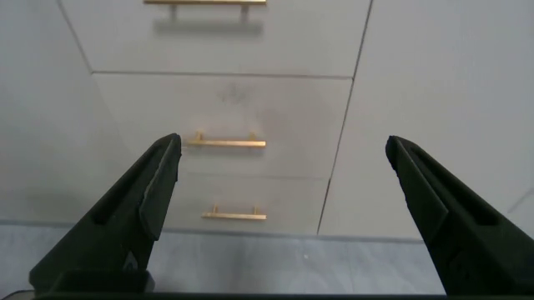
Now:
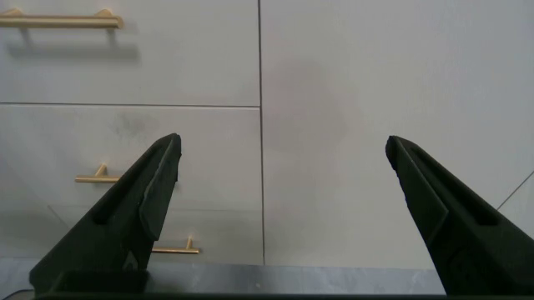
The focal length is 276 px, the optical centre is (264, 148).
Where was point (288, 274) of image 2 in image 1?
[335, 246]
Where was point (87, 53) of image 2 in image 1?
[221, 27]
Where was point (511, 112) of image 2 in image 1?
out of view
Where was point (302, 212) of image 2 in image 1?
[362, 182]
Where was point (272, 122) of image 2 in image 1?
[357, 92]
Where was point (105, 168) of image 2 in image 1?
[201, 135]
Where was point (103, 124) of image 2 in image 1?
[212, 92]
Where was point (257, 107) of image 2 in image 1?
[350, 78]
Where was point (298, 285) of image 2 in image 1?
[345, 255]
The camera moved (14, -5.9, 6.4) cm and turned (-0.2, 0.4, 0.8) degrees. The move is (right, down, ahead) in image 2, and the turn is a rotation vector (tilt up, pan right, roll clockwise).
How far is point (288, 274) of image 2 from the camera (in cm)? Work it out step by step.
In image 1: (335, 246)
Lens distortion: small
Corrected for the turn = (335, 246) rotated by (0.2, -0.4, -0.8) degrees = (334, 244)
Shift in x = 334 - 288 = 46 px
Pixels from centre = 334 - 264 = 70 px
Depth = (focal length × move right - pixels from centre × move ahead) / shift = (276 × 14 - 70 × 6.4) / 46 = (3864 - 448) / 46 = 3416 / 46 = 74.3 cm
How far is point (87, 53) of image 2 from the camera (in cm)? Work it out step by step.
In image 1: (221, 27)
Lens distortion: small
Corrected for the turn = (221, 27) rotated by (0.2, -0.4, -0.8) degrees = (217, 26)
Shift in x = 217 - 87 = 130 px
Pixels from centre = 217 - 264 = -47 px
Depth = (focal length × move right - pixels from centre × move ahead) / shift = (276 × 14 - (-47) × 6.4) / 130 = (3864 - (-300.8)) / 130 = 4164.8 / 130 = 32.0 cm
